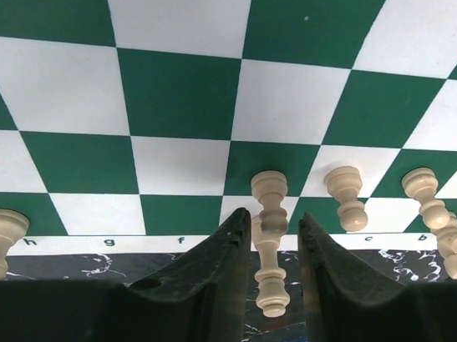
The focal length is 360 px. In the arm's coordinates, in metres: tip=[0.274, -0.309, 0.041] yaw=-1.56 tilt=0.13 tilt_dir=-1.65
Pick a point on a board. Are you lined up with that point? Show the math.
Board: pixel (133, 86)
Spot straight below the gripper: (272, 213)
Error right in the image ~ -0.042 m
Error up in the image ~ 0.054 m
Image right, in the arm's axes = (cos(yaw), sin(yaw)) = (cos(-1.56), sin(-1.56)) = (0.011, -1.000)
Image up, in the arm's axes = (-sin(yaw), cos(yaw)) = (1.000, 0.011)
Move = error right * image right + error up * image up = -0.042 * (0.011, -1.000) + 0.054 * (1.000, 0.011) = (0.054, 0.043) m
Goal = tip + move = (0.274, -0.309) + (0.054, 0.043) = (0.328, -0.266) m
Distance to move = sqrt(0.054**2 + 0.043**2) = 0.069 m
Lined up (within 0.02 m)? 0.069 >= 0.02, so no
